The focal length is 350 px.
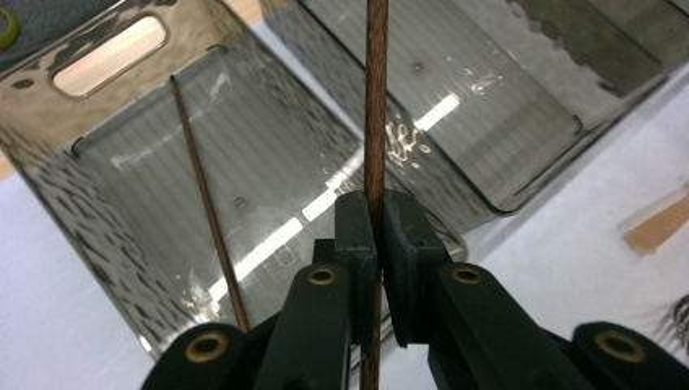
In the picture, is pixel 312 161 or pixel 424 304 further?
pixel 312 161

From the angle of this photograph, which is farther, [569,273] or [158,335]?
[569,273]

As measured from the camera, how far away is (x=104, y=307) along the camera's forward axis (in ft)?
0.804

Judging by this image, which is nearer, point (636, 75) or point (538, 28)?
point (636, 75)

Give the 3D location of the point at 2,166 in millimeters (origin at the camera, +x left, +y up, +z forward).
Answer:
(266, 22, 273)

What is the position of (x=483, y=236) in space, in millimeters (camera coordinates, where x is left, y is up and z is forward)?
(-105, -31, 265)

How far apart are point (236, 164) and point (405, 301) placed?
0.742 feet

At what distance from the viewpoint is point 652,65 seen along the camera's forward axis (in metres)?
0.221

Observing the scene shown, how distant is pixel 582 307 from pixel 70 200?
350 mm

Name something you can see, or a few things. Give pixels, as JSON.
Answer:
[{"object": "chopstick", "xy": [374, 98]}]

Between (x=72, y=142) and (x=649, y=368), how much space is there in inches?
13.71

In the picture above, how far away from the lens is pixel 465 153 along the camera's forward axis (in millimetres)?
281

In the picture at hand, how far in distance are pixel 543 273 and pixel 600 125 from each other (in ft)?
0.359

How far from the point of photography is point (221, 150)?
0.276 m

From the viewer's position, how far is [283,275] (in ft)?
0.822

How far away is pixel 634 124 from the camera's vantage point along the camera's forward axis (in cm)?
29.4

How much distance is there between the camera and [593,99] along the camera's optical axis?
0.269 meters

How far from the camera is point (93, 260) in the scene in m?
0.188
